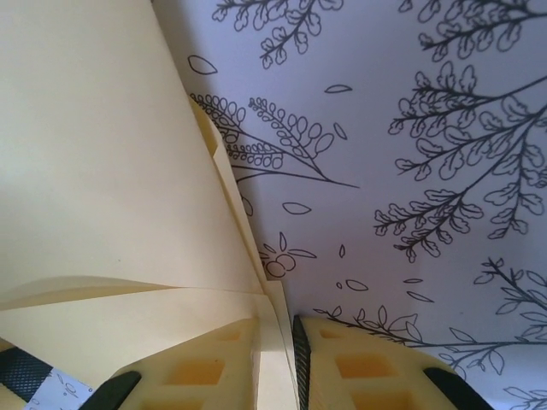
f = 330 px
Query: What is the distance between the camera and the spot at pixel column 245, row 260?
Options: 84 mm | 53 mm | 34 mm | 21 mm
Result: 84 mm
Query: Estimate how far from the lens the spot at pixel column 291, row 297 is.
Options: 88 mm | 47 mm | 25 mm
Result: 88 mm
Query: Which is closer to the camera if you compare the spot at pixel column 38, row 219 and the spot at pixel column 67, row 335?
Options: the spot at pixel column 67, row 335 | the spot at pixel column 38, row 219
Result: the spot at pixel column 38, row 219
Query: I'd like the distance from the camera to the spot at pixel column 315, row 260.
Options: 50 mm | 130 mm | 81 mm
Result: 81 mm
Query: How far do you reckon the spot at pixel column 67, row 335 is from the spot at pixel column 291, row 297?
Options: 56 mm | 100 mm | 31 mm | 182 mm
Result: 100 mm
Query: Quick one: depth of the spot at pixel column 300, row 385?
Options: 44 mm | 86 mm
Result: 86 mm
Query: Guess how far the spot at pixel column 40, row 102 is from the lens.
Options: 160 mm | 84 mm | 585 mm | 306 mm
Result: 84 mm
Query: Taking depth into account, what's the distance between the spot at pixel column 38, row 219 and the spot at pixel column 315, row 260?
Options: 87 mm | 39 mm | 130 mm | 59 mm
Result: 87 mm
